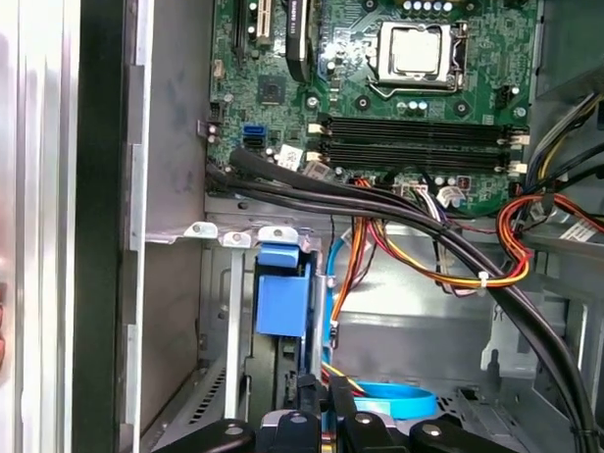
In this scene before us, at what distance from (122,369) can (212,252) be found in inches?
6.67

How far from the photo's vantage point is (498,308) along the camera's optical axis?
26.3 cm

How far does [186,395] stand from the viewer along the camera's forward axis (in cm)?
26.5

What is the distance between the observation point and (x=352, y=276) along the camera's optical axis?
0.258 metres

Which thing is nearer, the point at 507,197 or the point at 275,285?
the point at 275,285

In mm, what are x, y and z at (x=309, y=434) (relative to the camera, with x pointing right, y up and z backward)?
(2, -54, -99)

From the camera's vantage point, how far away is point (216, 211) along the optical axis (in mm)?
323

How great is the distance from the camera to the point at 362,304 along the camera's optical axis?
327mm

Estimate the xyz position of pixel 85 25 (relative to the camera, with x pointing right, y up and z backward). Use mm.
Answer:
(-86, 80, -153)

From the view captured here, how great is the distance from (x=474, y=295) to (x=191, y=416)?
0.774 feet

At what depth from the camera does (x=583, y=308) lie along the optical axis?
0.217 meters

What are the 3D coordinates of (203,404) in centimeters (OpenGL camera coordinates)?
(-6.4, -11.5, -24.7)

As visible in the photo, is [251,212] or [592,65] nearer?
[592,65]

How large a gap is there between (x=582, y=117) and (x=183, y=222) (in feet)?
0.972

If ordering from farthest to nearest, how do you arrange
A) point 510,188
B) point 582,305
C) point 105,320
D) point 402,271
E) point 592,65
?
point 402,271 > point 510,188 > point 592,65 > point 582,305 > point 105,320

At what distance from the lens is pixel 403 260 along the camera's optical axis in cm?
23.4

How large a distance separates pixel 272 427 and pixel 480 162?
0.852 feet

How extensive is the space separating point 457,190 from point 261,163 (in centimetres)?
14.6

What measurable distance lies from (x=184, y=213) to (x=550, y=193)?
0.820 ft

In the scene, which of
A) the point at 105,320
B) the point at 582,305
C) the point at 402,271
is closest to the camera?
the point at 105,320

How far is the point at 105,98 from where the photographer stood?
0.154 meters

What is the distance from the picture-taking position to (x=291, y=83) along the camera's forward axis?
0.999 ft

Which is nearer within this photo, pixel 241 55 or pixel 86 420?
pixel 86 420
